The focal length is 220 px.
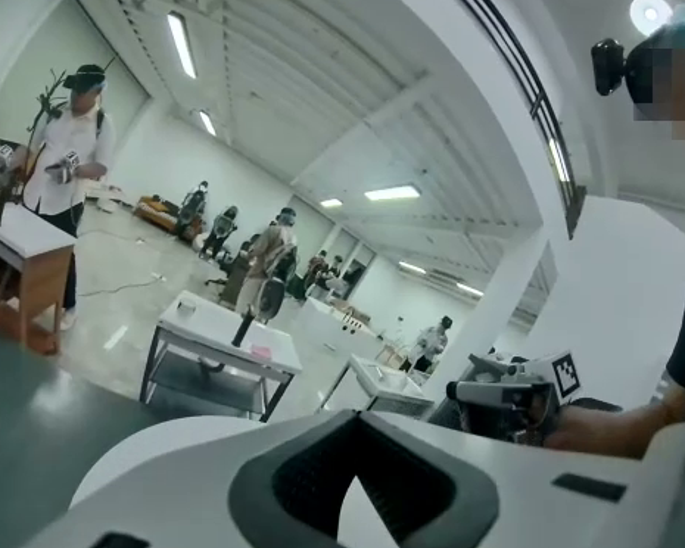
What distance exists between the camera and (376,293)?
16.959 ft

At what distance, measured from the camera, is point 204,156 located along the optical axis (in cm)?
452.7

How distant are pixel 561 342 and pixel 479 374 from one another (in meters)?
1.50

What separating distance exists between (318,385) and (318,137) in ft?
10.90

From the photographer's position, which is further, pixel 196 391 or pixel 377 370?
pixel 377 370

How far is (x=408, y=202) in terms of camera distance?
3492mm

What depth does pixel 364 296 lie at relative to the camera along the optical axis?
16.675ft

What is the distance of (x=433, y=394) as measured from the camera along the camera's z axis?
5.253 ft

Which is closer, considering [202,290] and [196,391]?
[196,391]

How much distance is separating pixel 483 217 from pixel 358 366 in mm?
2400

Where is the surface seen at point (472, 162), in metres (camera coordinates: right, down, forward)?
(1.203, -1.093, 1.868)

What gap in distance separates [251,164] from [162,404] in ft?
17.56

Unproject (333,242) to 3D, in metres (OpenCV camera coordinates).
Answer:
(-0.195, -0.698, 4.923)

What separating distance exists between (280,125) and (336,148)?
1172mm

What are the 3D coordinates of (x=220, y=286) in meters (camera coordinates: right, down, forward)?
(-2.074, 0.171, 3.560)

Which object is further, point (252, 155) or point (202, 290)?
point (252, 155)

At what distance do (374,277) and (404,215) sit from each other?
1659 millimetres

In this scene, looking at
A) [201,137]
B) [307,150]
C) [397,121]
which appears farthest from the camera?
[201,137]

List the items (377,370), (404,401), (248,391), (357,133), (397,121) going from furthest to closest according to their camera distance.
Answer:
(357,133)
(397,121)
(377,370)
(404,401)
(248,391)

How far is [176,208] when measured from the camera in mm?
4489

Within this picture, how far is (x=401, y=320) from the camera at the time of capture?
16.932ft

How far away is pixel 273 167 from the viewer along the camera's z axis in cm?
503.7

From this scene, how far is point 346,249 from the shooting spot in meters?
5.00
